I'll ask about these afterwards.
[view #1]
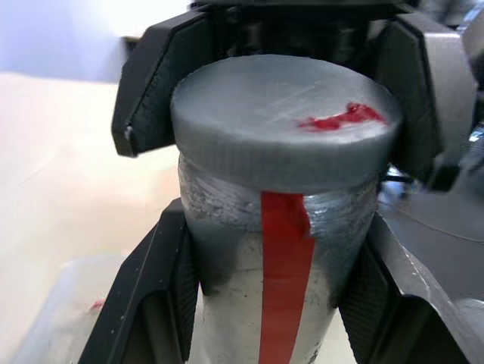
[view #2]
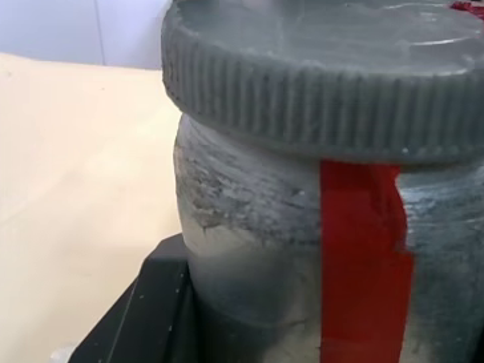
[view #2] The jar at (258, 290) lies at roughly 6.1 centimetres from the camera.
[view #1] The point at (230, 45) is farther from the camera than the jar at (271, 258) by 3.3 centimetres.
